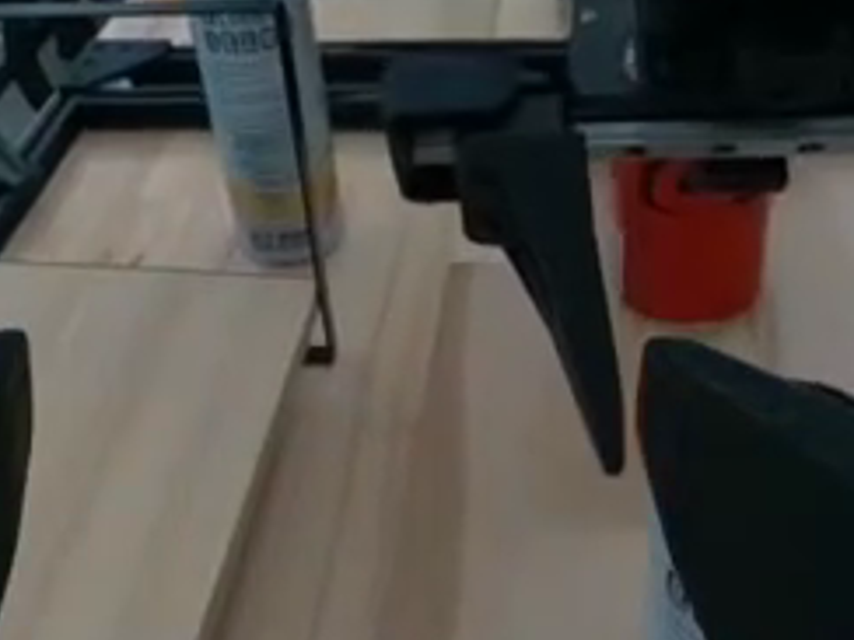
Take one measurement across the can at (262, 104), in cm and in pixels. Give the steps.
True size ≈ 5.4 cm
Opposite edges: (210, 112), (324, 96)
Size in pixels = √((324 - 210)² + (112 - 96)²) = 115 px
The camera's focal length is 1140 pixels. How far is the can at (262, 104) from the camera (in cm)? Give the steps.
Depth = focal length · true size / size in pixels = 1140 · 5.4 / 115 = 53.5 cm
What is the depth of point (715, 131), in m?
0.27
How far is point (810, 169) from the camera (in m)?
0.58
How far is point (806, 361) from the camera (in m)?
0.48
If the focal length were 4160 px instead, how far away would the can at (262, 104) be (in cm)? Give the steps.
Depth = focal length · true size / size in pixels = 4160 · 5.4 / 115 = 195.3 cm
